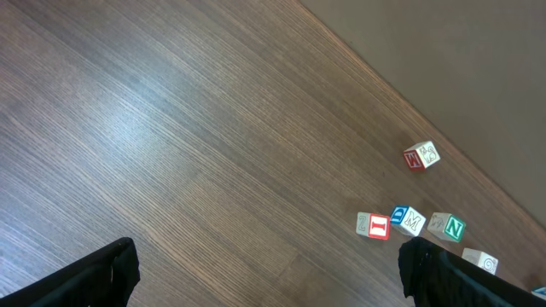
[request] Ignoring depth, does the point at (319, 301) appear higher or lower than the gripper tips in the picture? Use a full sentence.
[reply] The point at (319, 301) is lower in the picture.
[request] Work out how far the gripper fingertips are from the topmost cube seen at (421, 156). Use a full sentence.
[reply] From the end effector fingertips to the topmost cube seen at (421, 156) it is 0.358 m.
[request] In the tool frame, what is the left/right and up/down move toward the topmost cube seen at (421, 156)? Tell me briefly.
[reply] It's 0.206 m to the right and 0.101 m down.
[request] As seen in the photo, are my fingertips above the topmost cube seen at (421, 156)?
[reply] No.
